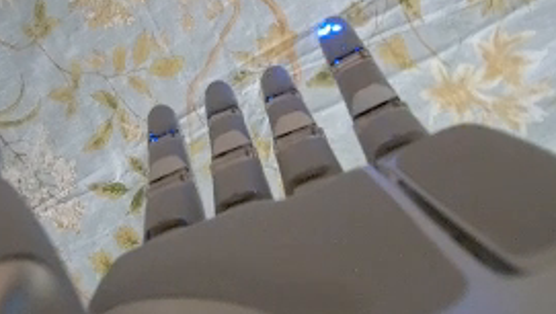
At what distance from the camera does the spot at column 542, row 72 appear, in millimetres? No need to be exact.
467

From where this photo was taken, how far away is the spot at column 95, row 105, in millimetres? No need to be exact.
512

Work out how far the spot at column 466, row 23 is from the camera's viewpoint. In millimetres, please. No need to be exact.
459

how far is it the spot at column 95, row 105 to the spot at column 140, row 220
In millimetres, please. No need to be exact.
141

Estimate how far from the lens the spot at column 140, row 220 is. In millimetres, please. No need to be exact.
550

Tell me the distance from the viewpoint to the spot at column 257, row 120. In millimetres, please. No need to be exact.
500

